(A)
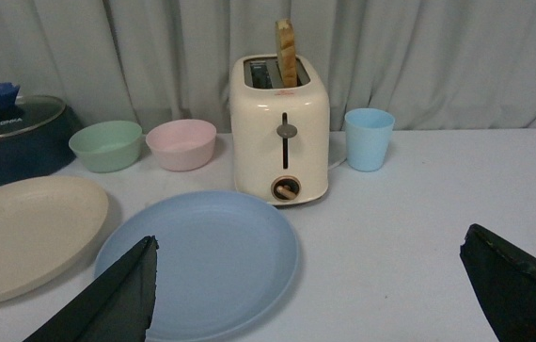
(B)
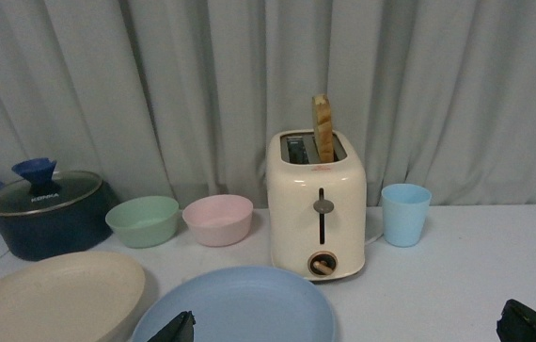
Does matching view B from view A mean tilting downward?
No
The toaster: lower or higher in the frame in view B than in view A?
Lower
